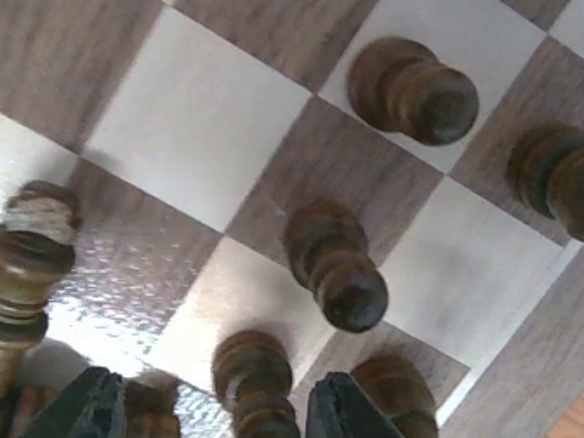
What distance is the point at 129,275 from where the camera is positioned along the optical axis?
126 millimetres

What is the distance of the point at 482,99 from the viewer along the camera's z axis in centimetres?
12.6

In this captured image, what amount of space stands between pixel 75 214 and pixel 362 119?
0.052 meters

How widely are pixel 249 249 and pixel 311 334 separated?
22 mm

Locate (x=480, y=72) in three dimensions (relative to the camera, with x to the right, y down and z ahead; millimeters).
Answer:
(33, -26, 124)

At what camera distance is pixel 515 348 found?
0.147 meters

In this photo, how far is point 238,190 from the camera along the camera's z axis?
124 millimetres

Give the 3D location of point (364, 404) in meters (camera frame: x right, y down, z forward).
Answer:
(0.008, 0.021, 0.082)

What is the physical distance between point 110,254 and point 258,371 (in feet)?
0.113

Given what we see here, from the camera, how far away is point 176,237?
0.125m

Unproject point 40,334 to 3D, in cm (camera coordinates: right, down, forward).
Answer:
(-4.3, 2.0, 11.4)

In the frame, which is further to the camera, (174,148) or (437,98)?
(174,148)

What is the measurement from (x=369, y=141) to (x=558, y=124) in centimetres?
3.6

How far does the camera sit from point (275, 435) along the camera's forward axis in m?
0.113

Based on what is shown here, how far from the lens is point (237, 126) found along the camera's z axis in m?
0.120

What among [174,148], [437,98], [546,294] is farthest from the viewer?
[546,294]

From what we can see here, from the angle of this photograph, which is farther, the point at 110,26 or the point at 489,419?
the point at 489,419

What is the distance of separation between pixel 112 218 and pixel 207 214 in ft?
0.057

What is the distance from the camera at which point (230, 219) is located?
126 mm

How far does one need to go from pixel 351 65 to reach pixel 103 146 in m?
0.046

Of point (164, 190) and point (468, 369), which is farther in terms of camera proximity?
point (468, 369)

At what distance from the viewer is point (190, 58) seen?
0.114 meters

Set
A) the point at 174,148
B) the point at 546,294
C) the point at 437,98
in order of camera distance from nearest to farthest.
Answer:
the point at 437,98
the point at 174,148
the point at 546,294
